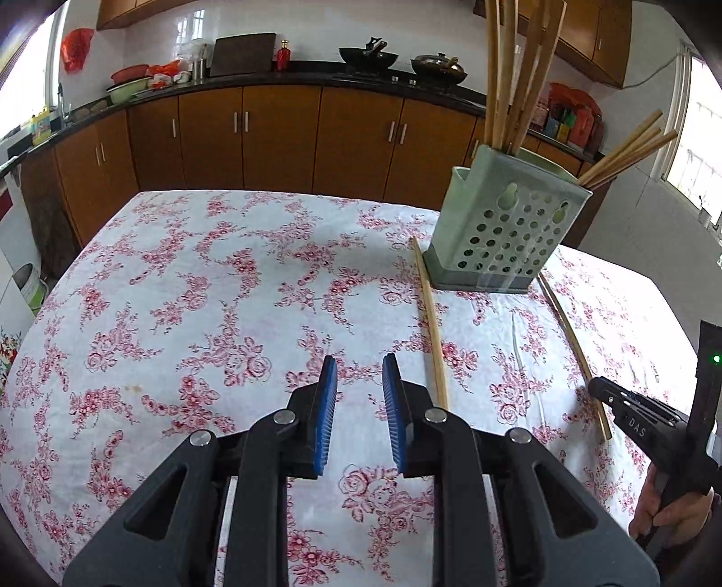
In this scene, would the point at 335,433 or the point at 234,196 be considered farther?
the point at 234,196

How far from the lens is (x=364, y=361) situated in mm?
189

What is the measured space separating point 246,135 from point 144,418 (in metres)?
1.342

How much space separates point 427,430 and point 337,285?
0.583 ft

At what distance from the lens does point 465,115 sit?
1.046 m

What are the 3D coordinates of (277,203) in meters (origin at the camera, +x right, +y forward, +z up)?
(-0.099, 0.312, 0.108)

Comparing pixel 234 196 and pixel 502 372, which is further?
pixel 234 196

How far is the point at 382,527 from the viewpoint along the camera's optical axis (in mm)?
112

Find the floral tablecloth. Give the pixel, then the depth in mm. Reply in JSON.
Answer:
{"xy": [203, 289], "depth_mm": 210}

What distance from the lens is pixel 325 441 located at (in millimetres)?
75

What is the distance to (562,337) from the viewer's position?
0.772 feet

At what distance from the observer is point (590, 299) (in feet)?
0.982

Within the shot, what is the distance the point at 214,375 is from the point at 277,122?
4.163 ft

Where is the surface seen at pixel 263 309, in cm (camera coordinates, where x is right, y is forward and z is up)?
(-7.4, 20.6, -1.3)

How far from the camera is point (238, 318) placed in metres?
0.196

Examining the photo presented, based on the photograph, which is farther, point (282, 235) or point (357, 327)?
point (282, 235)

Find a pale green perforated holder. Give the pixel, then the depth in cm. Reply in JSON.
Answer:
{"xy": [506, 235], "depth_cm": 21.4}

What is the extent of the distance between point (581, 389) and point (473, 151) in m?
1.323

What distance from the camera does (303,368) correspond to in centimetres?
17.8
